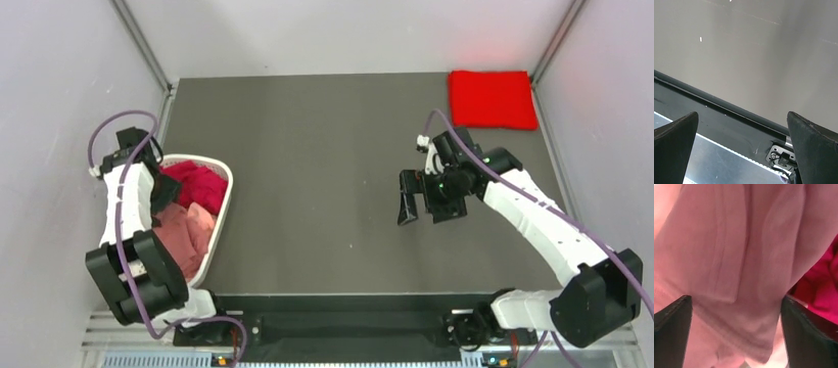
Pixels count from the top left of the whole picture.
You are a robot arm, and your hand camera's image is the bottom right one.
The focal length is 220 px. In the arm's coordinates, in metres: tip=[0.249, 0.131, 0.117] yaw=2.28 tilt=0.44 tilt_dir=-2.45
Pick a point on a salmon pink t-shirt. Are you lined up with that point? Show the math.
Salmon pink t-shirt: pixel (736, 233)
Spot straight below the gripper: (735, 300)
Offset right in the image ≈ 0.002 m
Offset up in the image ≈ 0.047 m
Image right, in the arm's axes = (cos(yaw), sin(yaw)) = (cos(2.28), sin(2.28)) = (-0.651, 0.759)
Image up, in the arm's axes = (-sin(yaw), cos(yaw)) = (-0.759, -0.651)
Move = offset right * image right + offset up * image up = 0.002 * (-0.651, 0.759) + 0.047 * (-0.759, -0.651) = (-0.037, -0.029) m
Goal = tip + move = (0.249, 0.131) + (-0.037, -0.029) = (0.212, 0.102) m
Length of the move = sqrt((-0.037)^2 + (-0.029)^2) = 0.047 m
Lined up (within 0.02 m)? 0.047 >= 0.02, so no
